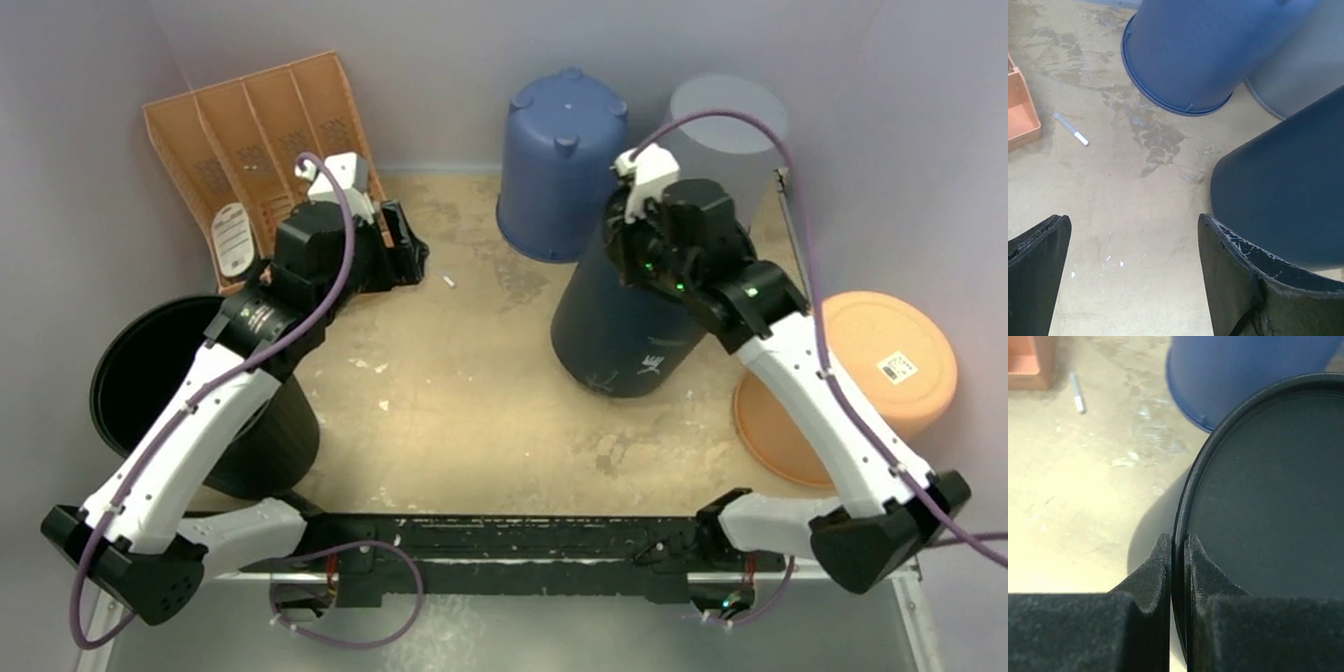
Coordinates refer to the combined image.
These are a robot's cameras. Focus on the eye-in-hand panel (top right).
How much further along its pointing direction must the tool tip go to reach the level of the container at column 1323, row 189?
Options: 121mm | 66mm
Answer:
121mm
gripper to the white pen at column 1071, row 129: go left or go right?
Options: left | right
Answer:
left
Measure the sideways offset of the container at column 1323, row 189 from the jaws.
Options: left 198mm | right 198mm
Answer:
right 198mm
